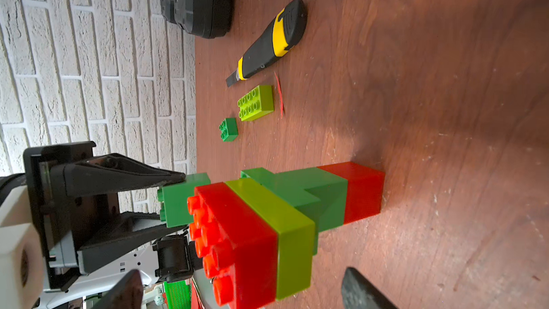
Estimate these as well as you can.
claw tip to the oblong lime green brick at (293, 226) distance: 3.0cm.
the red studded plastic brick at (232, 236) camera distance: 9.0cm.
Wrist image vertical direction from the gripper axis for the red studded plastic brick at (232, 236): Up.
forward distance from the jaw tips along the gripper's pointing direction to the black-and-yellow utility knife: 19.4cm.
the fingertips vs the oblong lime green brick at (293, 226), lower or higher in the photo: Lower.
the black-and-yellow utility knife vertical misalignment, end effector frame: Up 8.4cm.
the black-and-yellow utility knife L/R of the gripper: Right.
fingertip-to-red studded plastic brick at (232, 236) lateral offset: Left 0.5cm.
